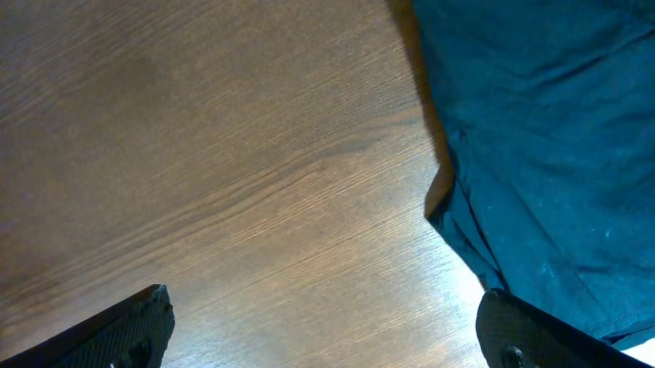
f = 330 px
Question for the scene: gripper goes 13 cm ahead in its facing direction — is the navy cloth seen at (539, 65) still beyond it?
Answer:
Yep.
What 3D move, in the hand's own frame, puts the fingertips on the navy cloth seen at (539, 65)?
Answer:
17.2 cm to the right, 4.7 cm up and 20.9 cm forward.
